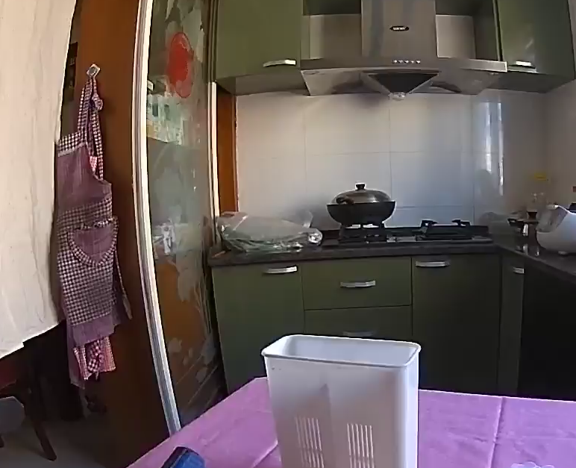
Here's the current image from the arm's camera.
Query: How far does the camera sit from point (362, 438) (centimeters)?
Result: 38.4 centimeters or so.
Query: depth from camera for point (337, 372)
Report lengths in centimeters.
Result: Estimated at 38.6 centimeters.
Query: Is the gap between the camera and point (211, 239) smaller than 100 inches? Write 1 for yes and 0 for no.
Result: 1
